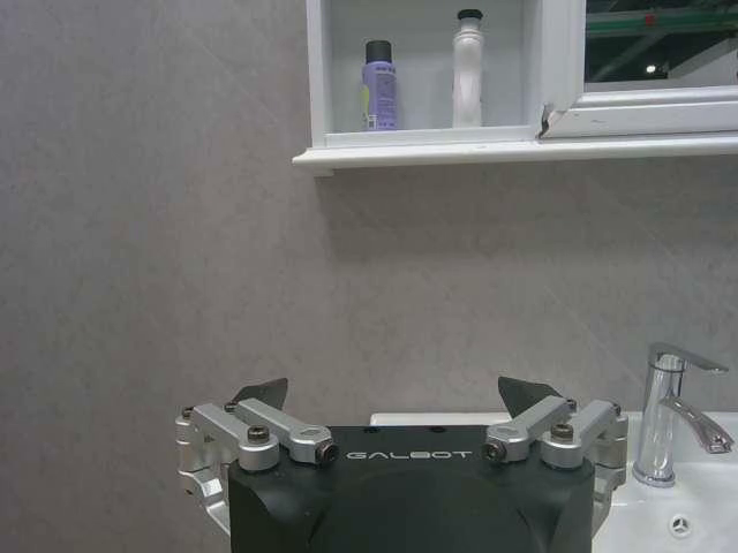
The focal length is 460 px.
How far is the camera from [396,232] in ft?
2.140

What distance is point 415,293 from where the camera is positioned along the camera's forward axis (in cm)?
66.2

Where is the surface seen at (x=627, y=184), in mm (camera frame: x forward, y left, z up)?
(619, -354, 135)

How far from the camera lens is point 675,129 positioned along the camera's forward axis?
0.504 metres

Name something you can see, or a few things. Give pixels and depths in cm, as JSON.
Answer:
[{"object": "purple bottle", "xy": [381, 88], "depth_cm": 56.5}, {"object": "chrome tap", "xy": [670, 408], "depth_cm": 55.9}, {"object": "white bottle", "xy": [467, 70], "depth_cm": 54.6}]

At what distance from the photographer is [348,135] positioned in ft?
1.792

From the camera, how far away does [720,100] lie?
49.5 centimetres

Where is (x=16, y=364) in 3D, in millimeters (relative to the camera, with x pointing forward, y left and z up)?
(722, 569, -132)

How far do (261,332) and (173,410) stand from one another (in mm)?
191

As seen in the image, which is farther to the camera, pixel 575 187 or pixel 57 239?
pixel 57 239

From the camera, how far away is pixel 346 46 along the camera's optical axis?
0.627 metres

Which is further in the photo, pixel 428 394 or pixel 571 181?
pixel 428 394

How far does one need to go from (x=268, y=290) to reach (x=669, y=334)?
1.923 ft

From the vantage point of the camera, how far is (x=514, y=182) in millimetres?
630

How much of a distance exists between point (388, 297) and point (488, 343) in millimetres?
162

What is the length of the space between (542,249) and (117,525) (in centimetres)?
81.9

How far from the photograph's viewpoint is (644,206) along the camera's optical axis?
622 mm
